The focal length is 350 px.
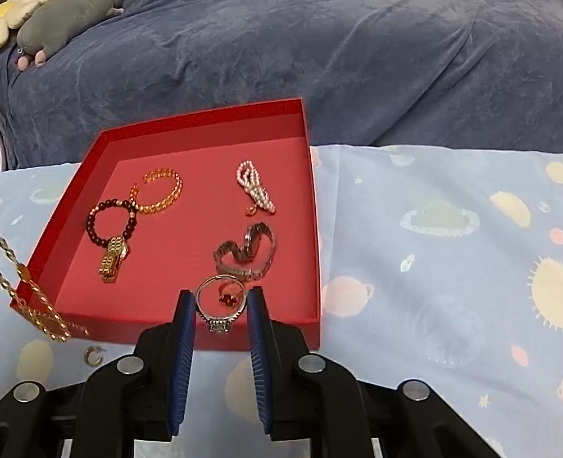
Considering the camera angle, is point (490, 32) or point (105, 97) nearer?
point (490, 32)

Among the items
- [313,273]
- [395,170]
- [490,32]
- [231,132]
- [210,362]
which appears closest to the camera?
[210,362]

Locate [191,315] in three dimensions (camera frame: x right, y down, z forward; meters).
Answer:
(-0.028, 0.028, 0.107)

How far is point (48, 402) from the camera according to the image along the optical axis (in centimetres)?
6.0

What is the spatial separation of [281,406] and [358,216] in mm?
230

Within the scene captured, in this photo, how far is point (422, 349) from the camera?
0.695ft

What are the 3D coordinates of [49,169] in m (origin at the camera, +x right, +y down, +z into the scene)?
(-0.340, -0.086, 0.422)

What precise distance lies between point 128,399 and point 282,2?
87.8 centimetres

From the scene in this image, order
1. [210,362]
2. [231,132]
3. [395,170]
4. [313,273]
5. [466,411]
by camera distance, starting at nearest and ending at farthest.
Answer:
[466,411] → [210,362] → [313,273] → [395,170] → [231,132]

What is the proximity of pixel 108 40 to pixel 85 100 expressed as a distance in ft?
0.624

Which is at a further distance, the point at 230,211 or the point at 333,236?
the point at 230,211

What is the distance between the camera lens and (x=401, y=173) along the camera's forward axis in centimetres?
31.2

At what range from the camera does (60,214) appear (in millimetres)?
284

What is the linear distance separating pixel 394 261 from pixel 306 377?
193 millimetres

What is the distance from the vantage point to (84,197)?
1.060 ft

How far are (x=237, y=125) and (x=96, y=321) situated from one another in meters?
0.249

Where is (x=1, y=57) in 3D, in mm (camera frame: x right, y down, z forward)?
(-950, -600, 799)

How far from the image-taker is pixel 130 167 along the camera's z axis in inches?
15.00

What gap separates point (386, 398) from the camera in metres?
0.078

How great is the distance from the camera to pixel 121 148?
0.379 m

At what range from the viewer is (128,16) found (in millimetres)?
920

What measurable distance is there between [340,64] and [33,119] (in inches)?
37.57

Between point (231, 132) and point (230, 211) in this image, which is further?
point (231, 132)
